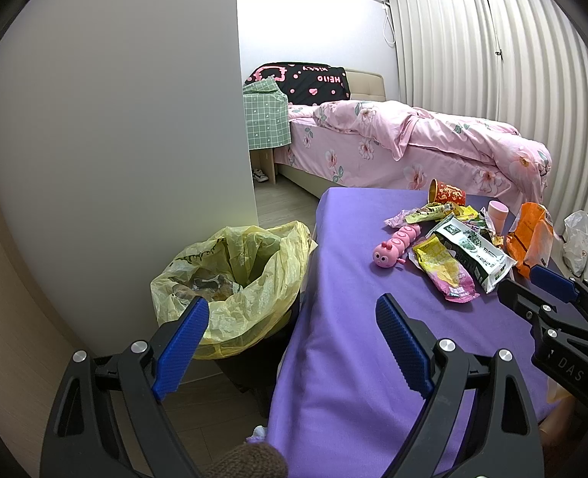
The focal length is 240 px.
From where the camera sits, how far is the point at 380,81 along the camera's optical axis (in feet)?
7.31

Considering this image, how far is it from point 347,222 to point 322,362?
0.961 feet

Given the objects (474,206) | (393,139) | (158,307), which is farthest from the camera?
(393,139)

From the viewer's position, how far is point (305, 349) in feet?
0.80

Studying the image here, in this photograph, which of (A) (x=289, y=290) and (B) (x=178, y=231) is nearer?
(A) (x=289, y=290)

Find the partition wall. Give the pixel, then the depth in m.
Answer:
(141,128), 0.270 m

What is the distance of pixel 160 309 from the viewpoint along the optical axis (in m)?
0.27

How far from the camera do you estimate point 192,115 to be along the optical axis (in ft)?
0.99

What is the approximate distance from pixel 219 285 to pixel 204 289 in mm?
27

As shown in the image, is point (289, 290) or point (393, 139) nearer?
point (289, 290)

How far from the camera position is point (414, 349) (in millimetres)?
70

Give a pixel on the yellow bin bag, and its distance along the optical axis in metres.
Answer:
(237,276), 0.421 metres

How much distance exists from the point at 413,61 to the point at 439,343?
3217 millimetres

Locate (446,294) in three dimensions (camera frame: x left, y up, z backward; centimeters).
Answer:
(-19.9, -7.2, -25.3)

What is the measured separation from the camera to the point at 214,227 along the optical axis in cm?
41.4

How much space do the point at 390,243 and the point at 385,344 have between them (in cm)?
16.7

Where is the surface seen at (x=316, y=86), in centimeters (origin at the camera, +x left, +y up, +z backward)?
(-21.5, 145.5, -190.4)

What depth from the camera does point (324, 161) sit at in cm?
140.3

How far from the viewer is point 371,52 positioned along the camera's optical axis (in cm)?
205.9
